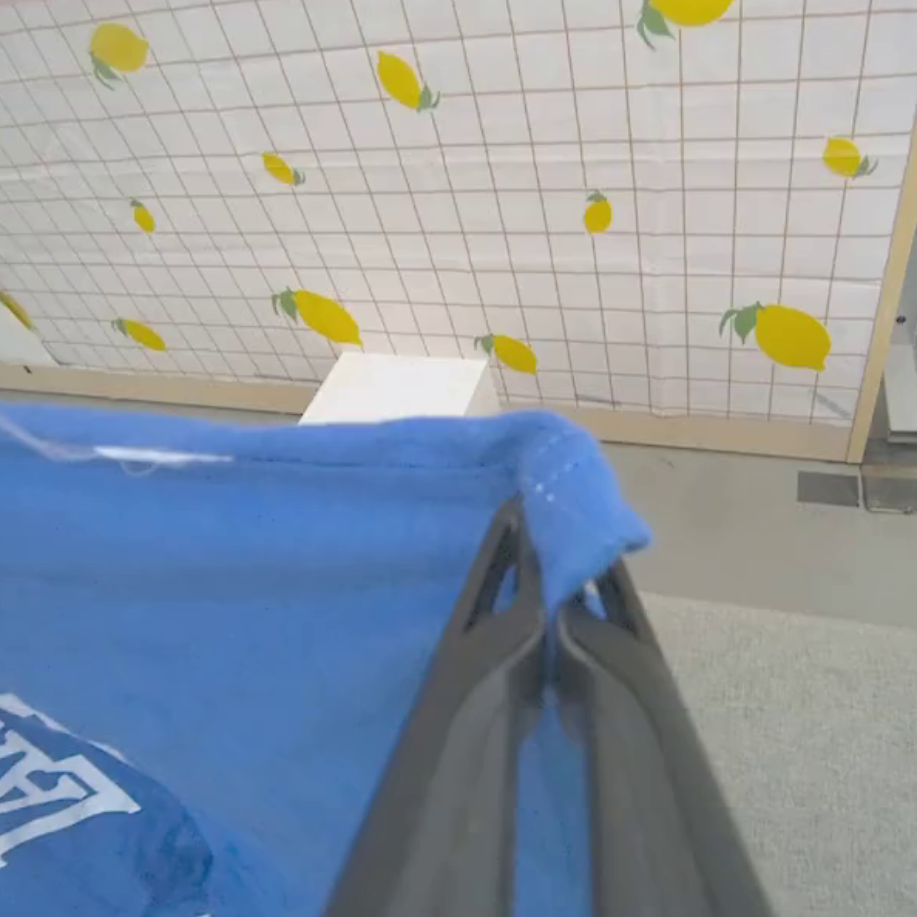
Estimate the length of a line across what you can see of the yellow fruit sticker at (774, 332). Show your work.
Real span ≈ 11.9 cm
Opposite edges: (723, 315), (829, 350)
Span in the image = sqrt((829 - 723)^2 + (350 - 315)^2) = 112 px
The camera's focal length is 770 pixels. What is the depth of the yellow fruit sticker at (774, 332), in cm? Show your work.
Distance = focal length * real span / span in the image = 770 * 11.9 / 112 = 81.8 cm
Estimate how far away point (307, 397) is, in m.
1.136
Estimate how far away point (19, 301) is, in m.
1.158
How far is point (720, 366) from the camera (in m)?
0.887
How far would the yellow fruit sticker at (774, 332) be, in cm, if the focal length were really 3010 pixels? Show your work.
Distance = focal length * real span / span in the image = 3010 * 11.9 / 112 = 319.8 cm
